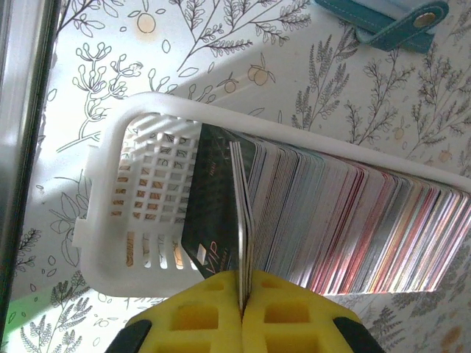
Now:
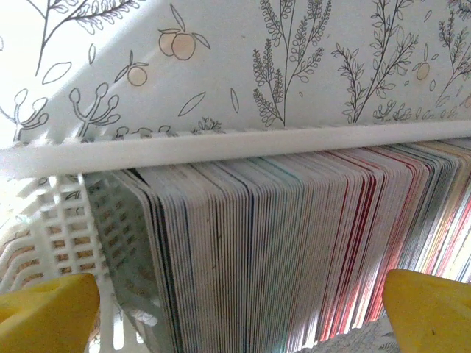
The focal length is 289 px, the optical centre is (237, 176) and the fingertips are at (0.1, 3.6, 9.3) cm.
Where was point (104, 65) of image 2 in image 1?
[215, 75]
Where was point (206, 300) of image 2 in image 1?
[256, 219]
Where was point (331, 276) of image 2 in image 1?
[326, 237]
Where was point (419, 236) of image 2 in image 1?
[383, 230]
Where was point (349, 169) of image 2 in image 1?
[350, 166]
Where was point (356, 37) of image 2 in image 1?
[360, 100]
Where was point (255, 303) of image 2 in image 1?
[279, 237]
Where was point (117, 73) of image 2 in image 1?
[220, 82]
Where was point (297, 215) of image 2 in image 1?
[318, 181]
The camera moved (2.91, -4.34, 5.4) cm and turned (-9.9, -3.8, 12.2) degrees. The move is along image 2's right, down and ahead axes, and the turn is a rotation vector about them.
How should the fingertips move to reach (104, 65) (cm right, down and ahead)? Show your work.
Same point in image 1: (215, 75)
Lens distortion: small
Corrected for the turn = (215, 75) rotated by (9.9, 3.8, -12.2) degrees = (205, 21)
Parallax in x = 205 - 104 = 101 px
Pixels from centre = 205 - 237 = -32 px
Depth = (focal length * move right - pixels from centre * move ahead) / parallax = (289 * 2.91 - (-32) * 5.4) / 101 = (840.99 - (-172.8)) / 101 = 1013.79 / 101 = 10.0 cm
Right of the camera = (x - centre x) * depth / focal length = (104 - 237) * 10.0 / 289 = -4.6 cm
Down from the camera = (y - centre y) * depth / focal length = (65 - 176) * 10.0 / 289 = -3.8 cm
Offset = (right, down, depth) - fingertips = (-4.6, -3.8, 10.0) - (0.1, 3.6, 9.3) = (-4.7, -7.4, 0.7) cm
Would the fingertips close on that exact spot? no
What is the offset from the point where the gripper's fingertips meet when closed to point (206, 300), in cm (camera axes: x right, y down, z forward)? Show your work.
Same point in image 1: (256, 219)
Lens distortion: small
Corrected for the turn = (256, 219) rotated by (9.9, 3.8, -12.2) degrees = (278, 162)
Parallax in y = 162 - 300 = -138 px
Pixels from centre = 162 - 176 = -14 px
Depth = (focal length * move down - pixels from centre * move ahead) / parallax = (289 * (-4.34) - (-14) * 5.4) / (-138) = (-1254.26 - (-75.6)) / (-138) = -1178.66 / (-138) = 8.5 cm
Right of the camera = (x - centre x) * depth / focal length = (206 - 237) * 8.5 / 289 = -0.9 cm
Down from the camera = (y - centre y) * depth / focal length = (300 - 176) * 8.5 / 289 = 3.6 cm
Offset = (right, down, depth) - fingertips = (-0.9, 3.6, 8.5) - (0.1, 3.6, 9.3) = (-1.0, 0.0, -0.8) cm
Would the fingertips close on that exact spot? yes
